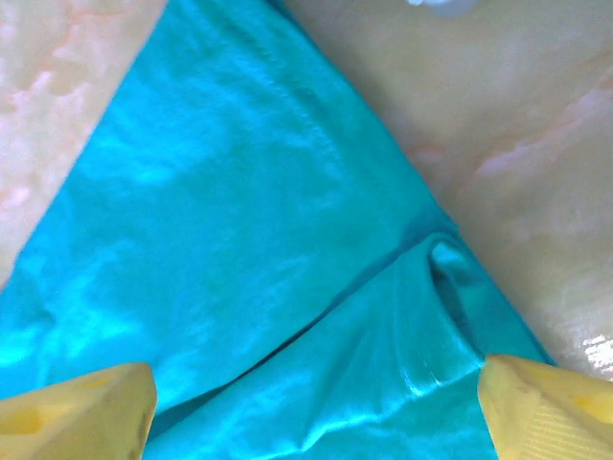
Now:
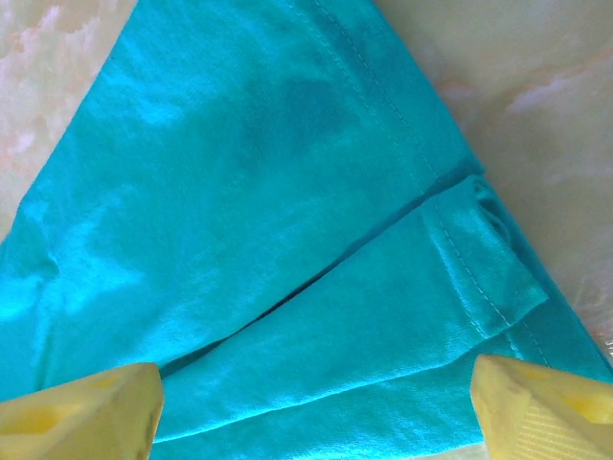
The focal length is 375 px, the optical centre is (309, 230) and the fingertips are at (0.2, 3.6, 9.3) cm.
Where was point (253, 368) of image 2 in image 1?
[254, 416]
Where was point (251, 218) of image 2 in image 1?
[243, 272]
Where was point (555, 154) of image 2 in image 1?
[521, 213]
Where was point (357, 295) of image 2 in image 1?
[345, 345]
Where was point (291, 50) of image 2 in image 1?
[273, 119]
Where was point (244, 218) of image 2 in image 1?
[236, 272]
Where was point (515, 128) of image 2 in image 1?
[485, 190]
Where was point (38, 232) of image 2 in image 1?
[36, 285]
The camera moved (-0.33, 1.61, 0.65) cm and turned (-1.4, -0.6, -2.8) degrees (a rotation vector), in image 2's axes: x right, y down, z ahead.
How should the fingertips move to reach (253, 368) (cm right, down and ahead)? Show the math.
Match in image 1: (254, 416)
Lens distortion: small
With the camera's turn undone = (254, 416) rotated by (1.4, 0.6, 2.8) degrees = (250, 402)
Shift in y = 402 - 368 = 34 px
Pixels from centre = 402 - 230 = 172 px
Depth = (focal length * move down - pixels from centre * move ahead) / shift = (375 * 1.61 - 172 * 0.65) / 34 = (603.75 - 111.8) / 34 = 491.95 / 34 = 14.5 cm
Right of the camera = (x - centre x) * depth / focal length = (253 - 309) * 14.5 / 375 = -2.2 cm
Down from the camera = (y - centre y) * depth / focal length = (368 - 230) * 14.5 / 375 = 5.3 cm
From the fingertips = (right, down, depth) - fingertips = (-2.2, 5.3, 14.5) - (0.2, 3.6, 9.3) = (-2.4, 1.7, 5.2) cm
If I closed now, would that point be between the fingertips? no
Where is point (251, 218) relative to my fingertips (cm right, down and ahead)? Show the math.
Match in image 1: (243, 272)
Lens distortion: small
With the camera's turn undone = (243, 272) rotated by (1.4, 0.6, 2.8) degrees = (245, 260)
Shift in y = 260 - 218 = 42 px
Pixels from centre = 260 - 230 = 30 px
Depth = (focal length * move down - pixels from centre * move ahead) / shift = (375 * 1.61 - 30 * 0.65) / 42 = (603.75 - 19.5) / 42 = 584.25 / 42 = 13.9 cm
Right of the camera = (x - centre x) * depth / focal length = (251 - 309) * 13.9 / 375 = -2.1 cm
Down from the camera = (y - centre y) * depth / focal length = (218 - 230) * 13.9 / 375 = -0.4 cm
From the fingertips = (right, down, depth) - fingertips = (-2.1, -0.4, 13.9) - (0.2, 3.6, 9.3) = (-2.3, -4.0, 4.6) cm
If I closed now, would that point be between the fingertips? no
